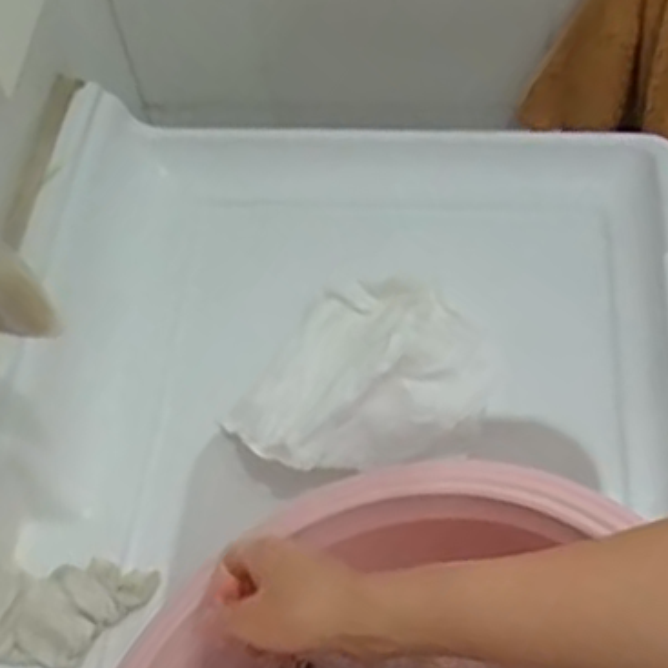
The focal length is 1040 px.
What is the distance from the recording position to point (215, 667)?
23.19 inches

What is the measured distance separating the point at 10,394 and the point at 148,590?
0.150 metres

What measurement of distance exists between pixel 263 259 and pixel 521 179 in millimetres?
208

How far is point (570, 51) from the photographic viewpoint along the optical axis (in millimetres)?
871

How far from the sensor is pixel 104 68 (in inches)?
37.91

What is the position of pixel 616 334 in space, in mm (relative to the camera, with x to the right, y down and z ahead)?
(200, 0, 723)

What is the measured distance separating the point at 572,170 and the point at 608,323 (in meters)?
0.133

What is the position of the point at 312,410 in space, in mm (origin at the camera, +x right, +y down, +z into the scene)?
(-14, 52, 712)

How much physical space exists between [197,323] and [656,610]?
44.4 centimetres

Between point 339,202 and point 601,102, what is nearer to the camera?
point 339,202

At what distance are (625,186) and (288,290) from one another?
0.264 meters

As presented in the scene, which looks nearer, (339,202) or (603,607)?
(603,607)

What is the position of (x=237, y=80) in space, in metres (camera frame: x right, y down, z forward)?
(-0.087, -0.231, 0.975)

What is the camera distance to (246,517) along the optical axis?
754 mm

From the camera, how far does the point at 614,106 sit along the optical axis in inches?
35.32

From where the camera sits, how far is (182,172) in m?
0.814

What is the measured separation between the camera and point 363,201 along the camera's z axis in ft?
2.646

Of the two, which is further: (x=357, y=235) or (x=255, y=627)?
(x=357, y=235)

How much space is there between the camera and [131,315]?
2.407 ft

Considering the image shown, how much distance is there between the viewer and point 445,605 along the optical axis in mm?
441

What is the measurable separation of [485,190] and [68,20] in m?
0.396

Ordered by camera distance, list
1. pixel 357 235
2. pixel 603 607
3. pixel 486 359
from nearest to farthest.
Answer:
pixel 603 607
pixel 486 359
pixel 357 235

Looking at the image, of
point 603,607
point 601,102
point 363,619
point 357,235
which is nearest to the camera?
point 603,607
